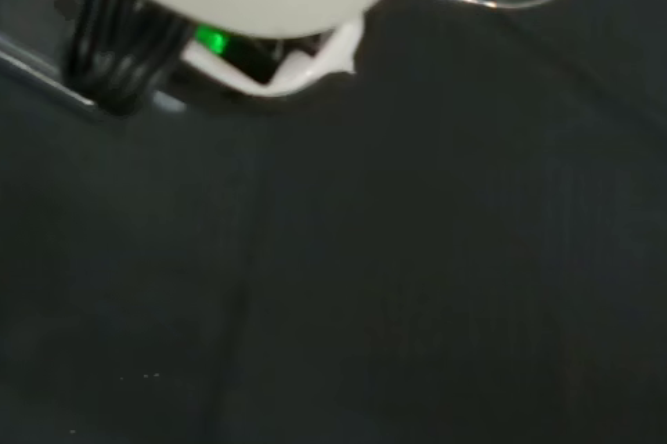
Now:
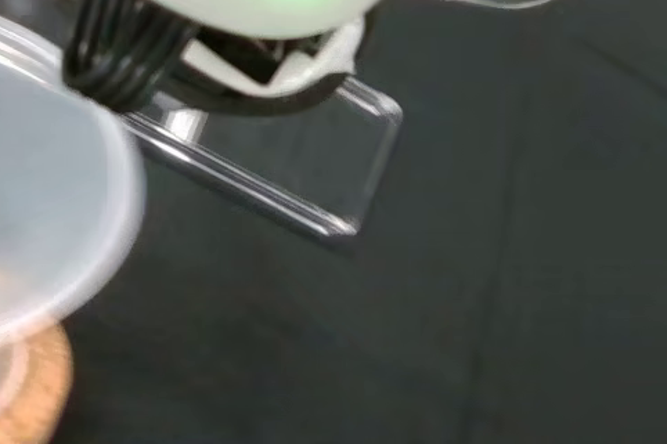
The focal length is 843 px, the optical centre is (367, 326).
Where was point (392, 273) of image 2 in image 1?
[165, 155]
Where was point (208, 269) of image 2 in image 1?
out of view
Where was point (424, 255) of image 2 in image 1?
[200, 139]
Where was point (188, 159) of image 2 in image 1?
out of view
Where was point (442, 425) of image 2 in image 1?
[213, 310]
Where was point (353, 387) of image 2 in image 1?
[119, 270]
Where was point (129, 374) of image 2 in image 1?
out of view
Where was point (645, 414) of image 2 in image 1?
[413, 303]
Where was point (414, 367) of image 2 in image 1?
[186, 252]
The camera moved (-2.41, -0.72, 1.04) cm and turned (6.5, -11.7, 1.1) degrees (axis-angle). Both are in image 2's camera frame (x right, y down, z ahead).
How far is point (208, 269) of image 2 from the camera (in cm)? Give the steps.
In image 1: out of view, so can't triangulate
Depth by eye ≈ 36.5 cm
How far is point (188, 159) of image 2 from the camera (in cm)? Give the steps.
In image 1: out of view, so can't triangulate
Depth by eye ≈ 38.5 cm
